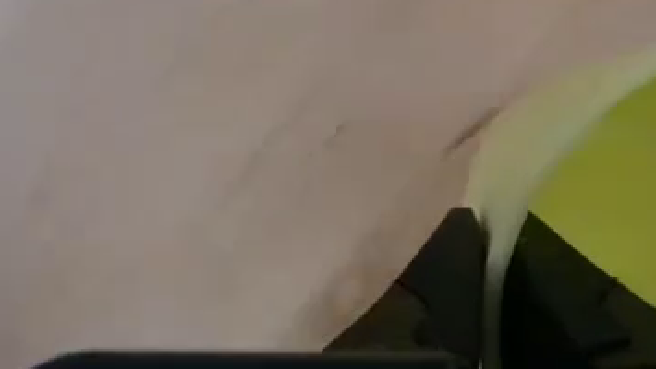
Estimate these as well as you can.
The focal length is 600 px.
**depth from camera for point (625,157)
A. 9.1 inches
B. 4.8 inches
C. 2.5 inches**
B

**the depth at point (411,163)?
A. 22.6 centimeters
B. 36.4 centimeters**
A

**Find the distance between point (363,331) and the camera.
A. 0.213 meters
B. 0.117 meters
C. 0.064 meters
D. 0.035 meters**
C

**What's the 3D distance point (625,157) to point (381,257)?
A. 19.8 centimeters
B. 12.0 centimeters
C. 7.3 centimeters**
B

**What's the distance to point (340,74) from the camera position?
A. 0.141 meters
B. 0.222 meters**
B

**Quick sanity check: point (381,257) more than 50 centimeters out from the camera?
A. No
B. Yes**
A

